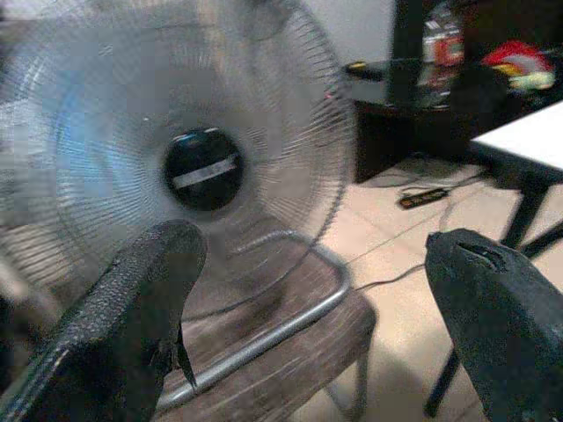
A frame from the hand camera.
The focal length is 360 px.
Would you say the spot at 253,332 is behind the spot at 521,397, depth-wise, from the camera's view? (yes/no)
yes
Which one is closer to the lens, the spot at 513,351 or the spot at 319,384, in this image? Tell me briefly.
The spot at 513,351.
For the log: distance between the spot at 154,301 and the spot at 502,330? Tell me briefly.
I get 0.066 m.
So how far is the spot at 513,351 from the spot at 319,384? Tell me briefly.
I get 0.569 m.
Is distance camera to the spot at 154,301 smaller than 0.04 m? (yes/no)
no
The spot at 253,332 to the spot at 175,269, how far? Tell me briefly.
approx 0.520 m
